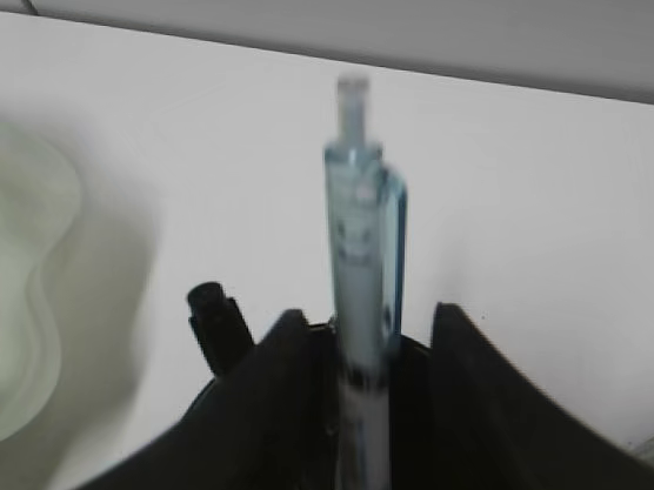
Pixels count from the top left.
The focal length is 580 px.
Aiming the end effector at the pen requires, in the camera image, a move up.
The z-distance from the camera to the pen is ten centimetres.
